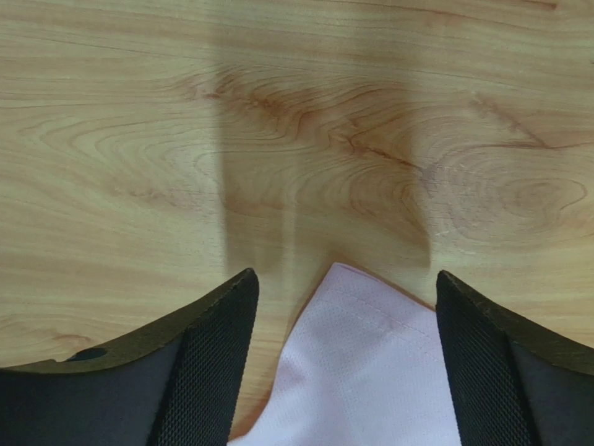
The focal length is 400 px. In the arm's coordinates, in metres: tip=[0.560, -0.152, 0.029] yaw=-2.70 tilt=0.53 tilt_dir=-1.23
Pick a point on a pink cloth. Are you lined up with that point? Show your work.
Pink cloth: pixel (360, 394)
Spot straight below the gripper: (345, 267)
Gap right in the picture ≈ 0.008 m
Gap up in the picture ≈ -0.066 m
Picture right, in the arm's axes = (cos(yaw), sin(yaw)) = (cos(-2.70), sin(-2.70)) = (-0.904, -0.427)
Picture up, in the arm's axes = (-sin(yaw), cos(yaw)) = (0.427, -0.904)
Move = gap right · picture right + gap up · picture up = 0.008 · (-0.904, -0.427) + (-0.066) · (0.427, -0.904) = (-0.035, 0.056) m
New position = tip + move = (0.560, -0.152) + (-0.035, 0.056) = (0.525, -0.096) m
Distance to move = √((-0.035)² + 0.056²) = 0.066 m
Lined up (within 0.02 m)? 0.066 ≥ 0.02, so no
